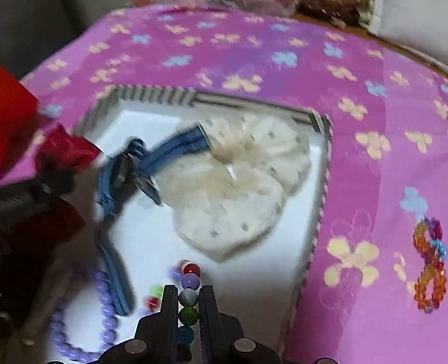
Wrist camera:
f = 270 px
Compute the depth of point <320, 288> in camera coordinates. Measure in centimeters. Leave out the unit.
16.2
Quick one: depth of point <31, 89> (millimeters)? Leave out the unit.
388
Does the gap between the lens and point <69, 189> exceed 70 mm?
Yes.
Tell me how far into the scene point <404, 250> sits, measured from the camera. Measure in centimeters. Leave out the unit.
17.5
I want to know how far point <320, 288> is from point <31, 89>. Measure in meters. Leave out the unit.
0.546
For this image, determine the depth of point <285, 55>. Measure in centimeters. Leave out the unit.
37.2
